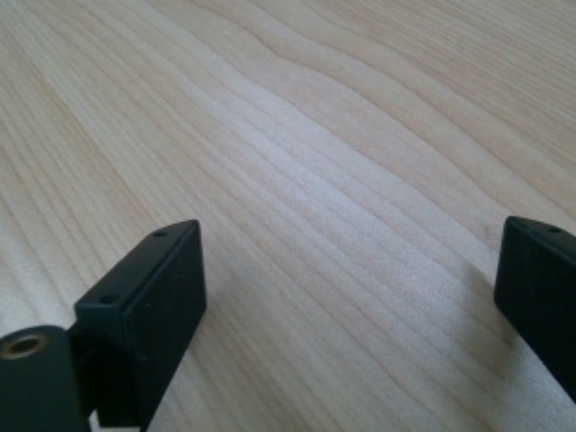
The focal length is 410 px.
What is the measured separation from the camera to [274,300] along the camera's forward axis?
0.344ft

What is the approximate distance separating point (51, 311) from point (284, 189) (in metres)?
0.069

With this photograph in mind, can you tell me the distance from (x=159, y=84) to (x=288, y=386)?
109 millimetres

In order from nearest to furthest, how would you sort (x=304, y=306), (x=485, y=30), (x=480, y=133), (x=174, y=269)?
(x=174, y=269) < (x=304, y=306) < (x=480, y=133) < (x=485, y=30)

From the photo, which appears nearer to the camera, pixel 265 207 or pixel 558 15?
pixel 265 207

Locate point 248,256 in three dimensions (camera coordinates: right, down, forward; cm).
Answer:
(-1.0, 1.1, 11.1)

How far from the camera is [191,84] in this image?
14.4 cm

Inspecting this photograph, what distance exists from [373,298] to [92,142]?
100mm

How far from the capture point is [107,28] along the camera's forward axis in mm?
161

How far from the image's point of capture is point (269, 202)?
0.119 meters

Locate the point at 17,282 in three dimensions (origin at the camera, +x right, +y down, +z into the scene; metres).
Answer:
(-0.071, 0.017, 0.111)

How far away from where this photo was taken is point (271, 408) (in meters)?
0.093

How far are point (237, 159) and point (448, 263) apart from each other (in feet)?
0.227

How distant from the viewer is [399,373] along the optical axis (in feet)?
0.310

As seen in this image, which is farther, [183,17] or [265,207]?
[183,17]

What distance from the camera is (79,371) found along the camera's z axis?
0.188ft

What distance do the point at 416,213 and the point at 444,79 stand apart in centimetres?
5.7

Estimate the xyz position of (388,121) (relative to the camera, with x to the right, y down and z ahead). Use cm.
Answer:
(3.3, -3.1, 13.1)

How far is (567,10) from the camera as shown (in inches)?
6.12

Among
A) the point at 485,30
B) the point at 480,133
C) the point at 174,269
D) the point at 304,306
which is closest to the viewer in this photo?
the point at 174,269

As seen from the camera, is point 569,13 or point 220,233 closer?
point 220,233

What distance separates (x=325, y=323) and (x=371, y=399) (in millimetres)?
21

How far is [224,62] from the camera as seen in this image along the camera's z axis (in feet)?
0.489
